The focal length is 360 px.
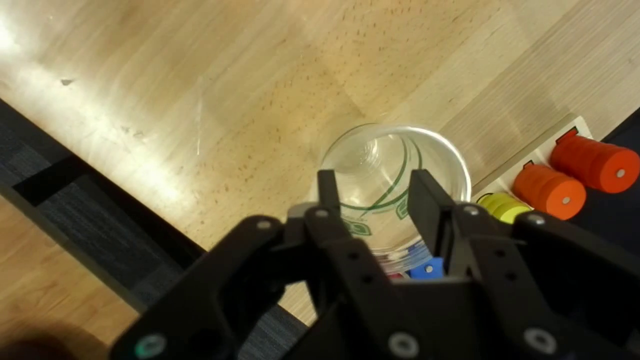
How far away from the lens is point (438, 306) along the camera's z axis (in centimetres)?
8.9

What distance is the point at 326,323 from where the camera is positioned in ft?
0.273

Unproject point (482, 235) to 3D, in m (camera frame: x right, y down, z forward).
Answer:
(0.049, 0.018, 0.112)

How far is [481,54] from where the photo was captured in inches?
11.95

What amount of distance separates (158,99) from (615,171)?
35.7 centimetres

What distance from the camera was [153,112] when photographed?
0.927 ft

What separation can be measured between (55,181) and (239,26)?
1.680 feet

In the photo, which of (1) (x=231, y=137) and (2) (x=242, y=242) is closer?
(2) (x=242, y=242)

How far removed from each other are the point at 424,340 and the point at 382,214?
0.270 meters

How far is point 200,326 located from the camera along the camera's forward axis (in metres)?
0.080

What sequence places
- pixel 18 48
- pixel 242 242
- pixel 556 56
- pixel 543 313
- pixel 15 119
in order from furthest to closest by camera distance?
pixel 15 119
pixel 556 56
pixel 18 48
pixel 242 242
pixel 543 313

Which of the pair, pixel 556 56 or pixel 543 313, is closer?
pixel 543 313

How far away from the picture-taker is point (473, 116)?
12.64 inches

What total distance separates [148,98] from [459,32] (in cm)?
25.0

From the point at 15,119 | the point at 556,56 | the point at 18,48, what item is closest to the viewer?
the point at 18,48

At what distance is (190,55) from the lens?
27.3cm

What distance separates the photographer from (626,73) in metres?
0.327

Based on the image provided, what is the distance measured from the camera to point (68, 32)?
0.257 m

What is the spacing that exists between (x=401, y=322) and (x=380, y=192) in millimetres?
257

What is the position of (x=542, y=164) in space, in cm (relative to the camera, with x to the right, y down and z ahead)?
(19.9, -1.0, 33.2)

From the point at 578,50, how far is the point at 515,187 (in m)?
0.127

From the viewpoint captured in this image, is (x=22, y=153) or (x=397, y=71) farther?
(x=22, y=153)

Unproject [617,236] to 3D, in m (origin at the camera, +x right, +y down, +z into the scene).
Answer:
(0.310, 0.064, 0.384)
